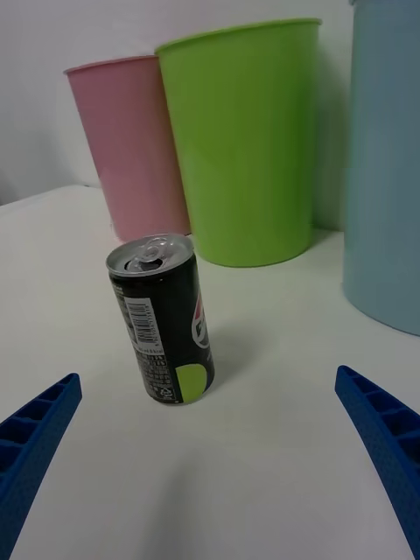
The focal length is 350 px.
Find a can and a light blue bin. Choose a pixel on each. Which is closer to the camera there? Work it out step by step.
Can: at (157, 290), depth ≈ 18.3 cm
Light blue bin: at (382, 211), depth ≈ 23.3 cm
Comparison: 18.3 < 23.3
Closer: can
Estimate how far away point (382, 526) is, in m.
0.15
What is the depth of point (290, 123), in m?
0.31
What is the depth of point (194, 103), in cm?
30.8
